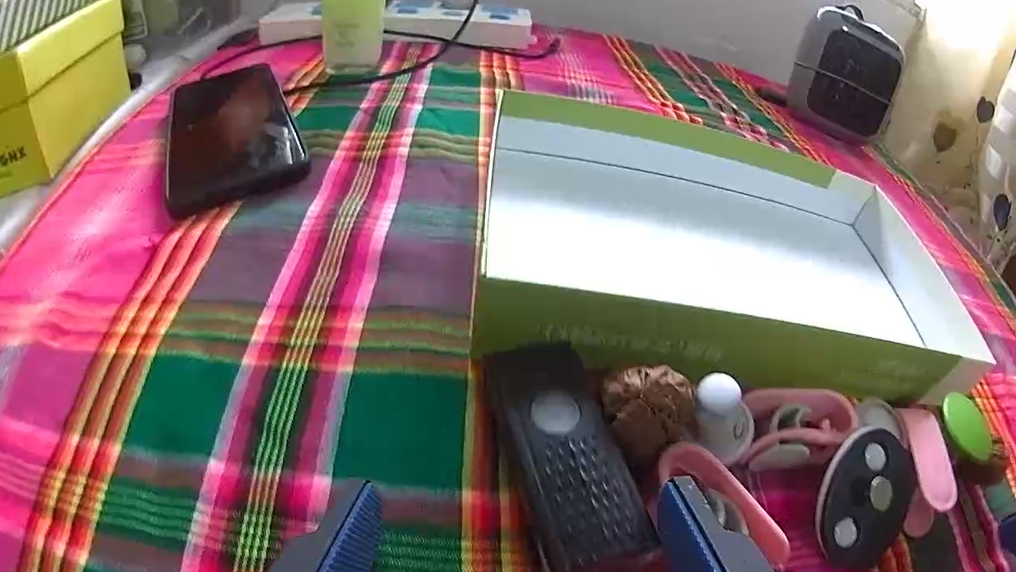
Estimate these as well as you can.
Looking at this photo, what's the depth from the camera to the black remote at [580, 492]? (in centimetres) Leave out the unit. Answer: 11.4
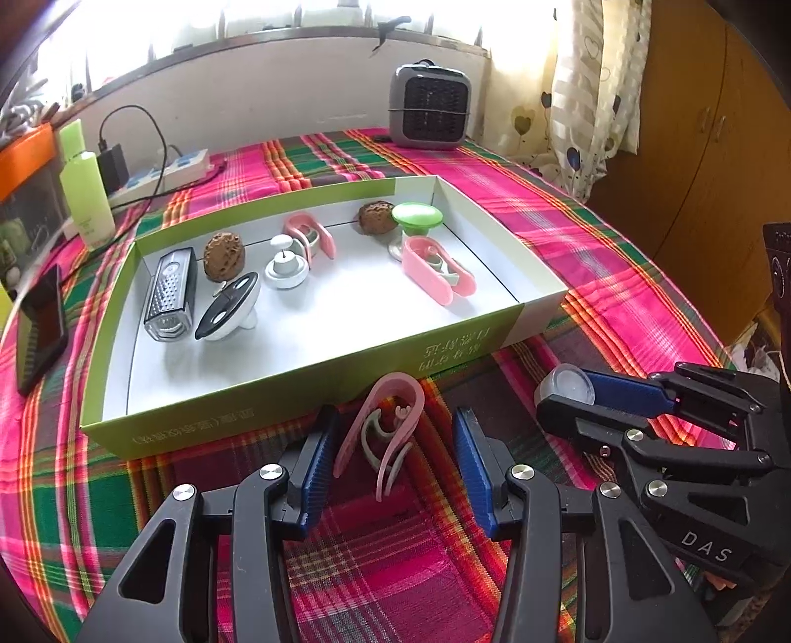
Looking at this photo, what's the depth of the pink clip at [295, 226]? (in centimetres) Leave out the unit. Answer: 18.8
